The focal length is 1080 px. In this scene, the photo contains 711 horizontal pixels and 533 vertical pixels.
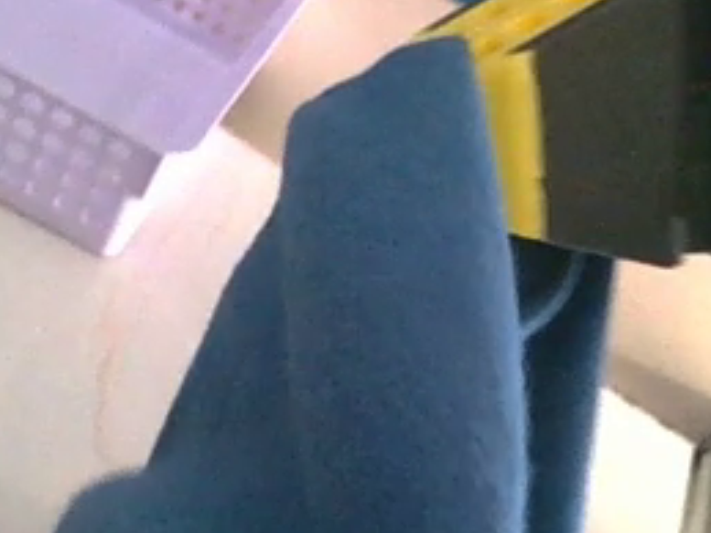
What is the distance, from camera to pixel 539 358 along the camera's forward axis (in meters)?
0.232

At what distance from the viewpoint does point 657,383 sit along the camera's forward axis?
758mm

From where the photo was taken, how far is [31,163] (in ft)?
1.745

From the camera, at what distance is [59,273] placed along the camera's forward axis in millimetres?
539

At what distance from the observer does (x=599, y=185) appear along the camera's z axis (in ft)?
0.676

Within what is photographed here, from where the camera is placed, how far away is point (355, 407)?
0.293ft

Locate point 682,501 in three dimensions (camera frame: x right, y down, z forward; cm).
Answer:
(19.9, 14.3, 63.9)

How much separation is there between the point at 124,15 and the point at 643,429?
428mm

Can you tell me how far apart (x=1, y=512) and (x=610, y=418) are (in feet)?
1.254

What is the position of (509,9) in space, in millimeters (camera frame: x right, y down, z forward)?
(31, -52, 224)

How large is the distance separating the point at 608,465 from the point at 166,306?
0.904 ft

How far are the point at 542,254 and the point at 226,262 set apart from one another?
0.395 meters

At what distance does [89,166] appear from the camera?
52.5cm

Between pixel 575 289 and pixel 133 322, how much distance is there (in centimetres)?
34.6

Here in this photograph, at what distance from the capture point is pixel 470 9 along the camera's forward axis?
236 millimetres

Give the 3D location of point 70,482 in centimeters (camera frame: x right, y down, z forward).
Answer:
(-12.0, 9.1, 45.4)

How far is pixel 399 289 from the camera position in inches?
3.81
